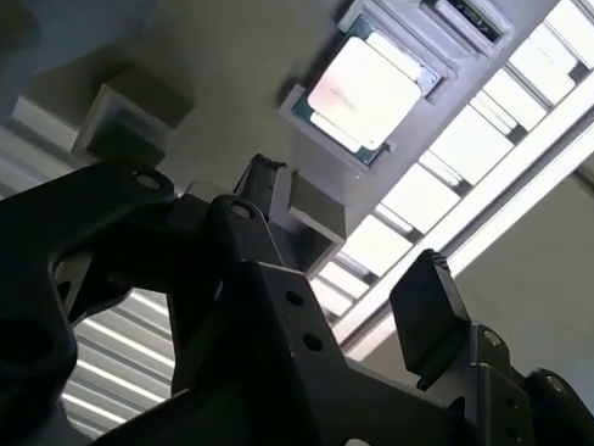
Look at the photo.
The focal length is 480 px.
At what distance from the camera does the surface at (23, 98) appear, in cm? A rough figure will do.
25
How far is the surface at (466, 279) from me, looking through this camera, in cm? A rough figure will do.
128
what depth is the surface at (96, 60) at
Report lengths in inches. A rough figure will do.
9
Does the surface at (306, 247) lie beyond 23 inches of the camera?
No
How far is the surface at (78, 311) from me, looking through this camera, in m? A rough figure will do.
0.09
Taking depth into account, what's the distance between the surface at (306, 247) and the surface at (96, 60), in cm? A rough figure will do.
14
